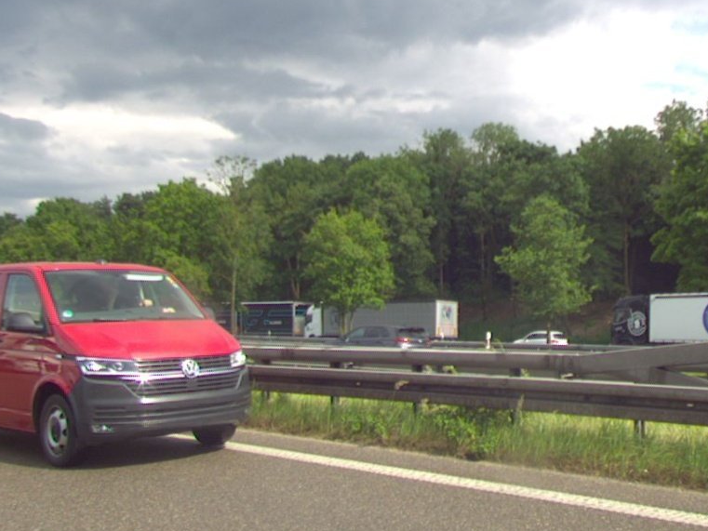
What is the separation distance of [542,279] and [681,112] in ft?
116

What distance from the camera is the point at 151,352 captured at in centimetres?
859

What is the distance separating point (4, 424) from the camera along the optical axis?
9440 millimetres

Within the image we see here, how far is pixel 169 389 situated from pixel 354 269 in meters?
47.4

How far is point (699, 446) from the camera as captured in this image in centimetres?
751

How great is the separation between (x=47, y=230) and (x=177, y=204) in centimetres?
1968

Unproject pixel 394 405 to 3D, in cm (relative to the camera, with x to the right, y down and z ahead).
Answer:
(46, 155, 1046)

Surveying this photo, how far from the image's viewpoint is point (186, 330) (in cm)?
921

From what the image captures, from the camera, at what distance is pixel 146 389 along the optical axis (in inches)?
338

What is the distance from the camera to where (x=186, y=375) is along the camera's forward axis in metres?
8.73

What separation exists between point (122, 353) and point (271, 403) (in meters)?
3.13

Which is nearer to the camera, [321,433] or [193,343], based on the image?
[193,343]

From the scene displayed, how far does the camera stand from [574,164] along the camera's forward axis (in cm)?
7348

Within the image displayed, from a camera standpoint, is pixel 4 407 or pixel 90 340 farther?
pixel 4 407

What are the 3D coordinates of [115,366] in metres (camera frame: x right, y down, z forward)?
(-2.10, 0.88, 8.42)

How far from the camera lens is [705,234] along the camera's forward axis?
3633 cm

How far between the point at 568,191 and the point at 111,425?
67.5 m

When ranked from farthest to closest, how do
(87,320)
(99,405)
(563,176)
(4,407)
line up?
(563,176) → (4,407) → (87,320) → (99,405)

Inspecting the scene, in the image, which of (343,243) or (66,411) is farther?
(343,243)

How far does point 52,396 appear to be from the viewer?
8.88 meters

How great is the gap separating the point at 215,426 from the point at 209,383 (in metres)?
0.39

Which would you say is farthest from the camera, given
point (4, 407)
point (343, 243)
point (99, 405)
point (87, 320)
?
point (343, 243)

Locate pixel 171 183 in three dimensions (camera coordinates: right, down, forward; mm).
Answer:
(-13205, -5786, 69493)
